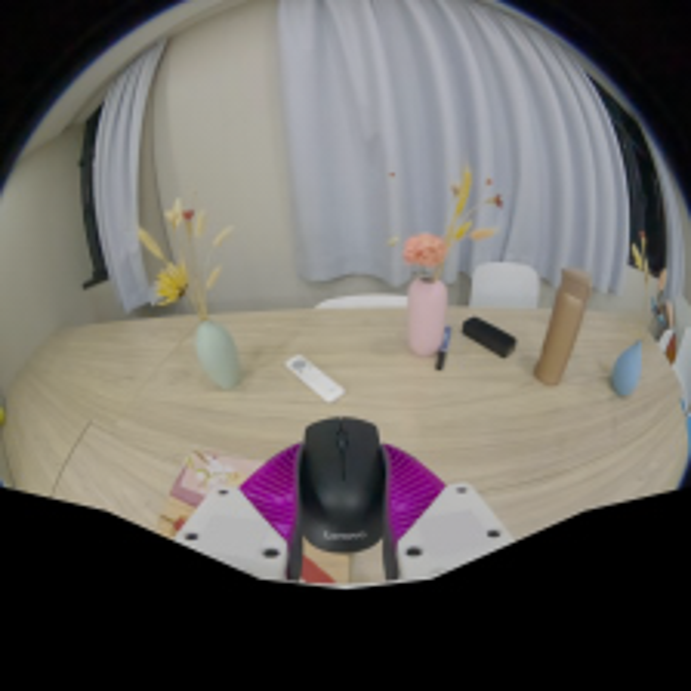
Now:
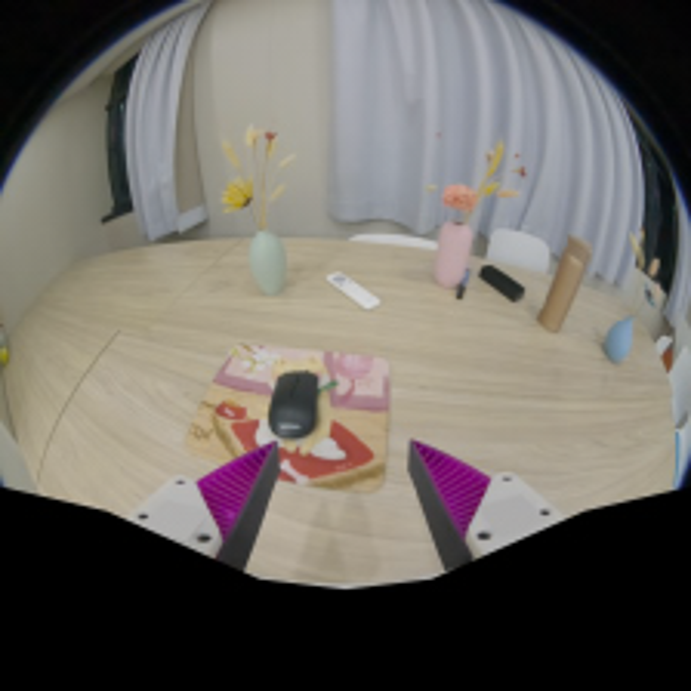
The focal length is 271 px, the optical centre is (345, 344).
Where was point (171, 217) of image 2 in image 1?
[142, 288]
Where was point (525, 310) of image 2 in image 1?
[519, 364]
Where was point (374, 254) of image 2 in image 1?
[342, 324]
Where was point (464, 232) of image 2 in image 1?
[435, 290]
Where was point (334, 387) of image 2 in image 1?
hidden
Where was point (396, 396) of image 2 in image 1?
hidden
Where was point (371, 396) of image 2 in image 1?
hidden
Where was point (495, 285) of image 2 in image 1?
[480, 341]
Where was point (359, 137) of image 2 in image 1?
[319, 187]
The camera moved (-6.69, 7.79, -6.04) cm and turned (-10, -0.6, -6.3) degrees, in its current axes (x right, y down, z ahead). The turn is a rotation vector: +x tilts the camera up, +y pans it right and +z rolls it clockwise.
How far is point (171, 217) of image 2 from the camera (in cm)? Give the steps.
Same point in image 1: (142, 288)
Lens distortion: too large to triangulate
Estimated depth ≈ 95.2 cm
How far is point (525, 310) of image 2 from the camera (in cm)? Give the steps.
Same point in image 1: (519, 364)
Lens distortion: too large to triangulate
Estimated depth ≈ 52.0 cm
